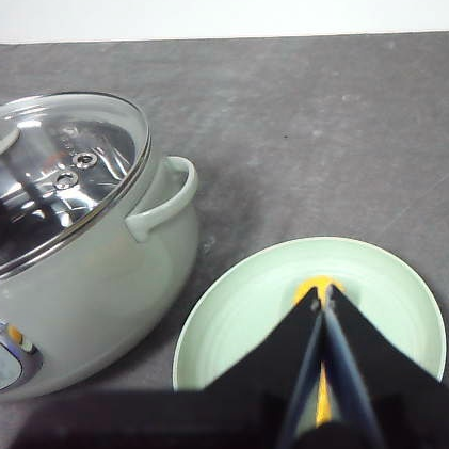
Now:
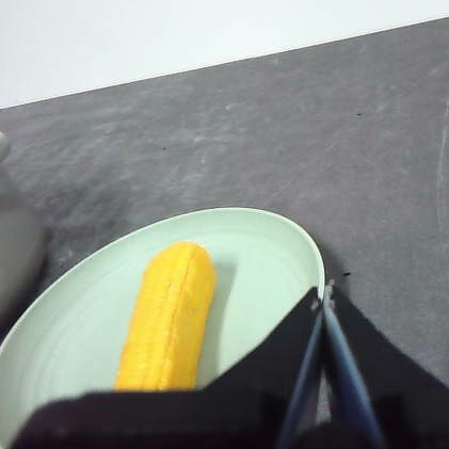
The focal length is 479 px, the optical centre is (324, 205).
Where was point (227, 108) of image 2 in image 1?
[344, 99]
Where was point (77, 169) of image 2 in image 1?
[206, 141]
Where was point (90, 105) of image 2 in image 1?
[208, 59]
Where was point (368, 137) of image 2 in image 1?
out of view
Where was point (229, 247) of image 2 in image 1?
[354, 275]
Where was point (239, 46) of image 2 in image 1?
[356, 20]
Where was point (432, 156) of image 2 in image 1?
out of view
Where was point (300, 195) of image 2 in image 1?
[415, 229]
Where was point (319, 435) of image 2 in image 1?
on the gripper
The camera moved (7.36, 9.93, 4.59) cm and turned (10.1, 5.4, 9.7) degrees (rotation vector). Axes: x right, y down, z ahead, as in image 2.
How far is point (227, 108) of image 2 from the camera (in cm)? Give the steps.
Same point in image 1: (344, 99)
Lens distortion: small
With the camera's turn undone = (344, 99) rotated by (-10.1, -5.4, -9.7) degrees = (288, 187)
Disparity in y = 187 − 108 = 79 px
Pixels from centre = 187 − 205 = -18 px
Depth = (focal length × move down − pixels from centre × move ahead) / disparity = (479 × 9.93 − (-18) × 4.59) / 79 = (4756.47 − (-82.62)) / 79 = 4839.09 / 79 = 61.3 cm
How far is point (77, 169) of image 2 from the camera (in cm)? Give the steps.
Same point in image 1: (206, 141)
Lens distortion: small
With the camera's turn undone = (206, 141) rotated by (-10.1, -5.4, -9.7) degrees = (155, 250)
Disparity in y = 250 − 169 = 81 px
Pixels from centre = 250 − 205 = 45 px
Depth = (focal length × move down − pixels from centre × move ahead) / disparity = (479 × 9.93 − 45 × 4.59) / 81 = (4756.47 − 206.55) / 81 = 4549.92 / 81 = 56.2 cm
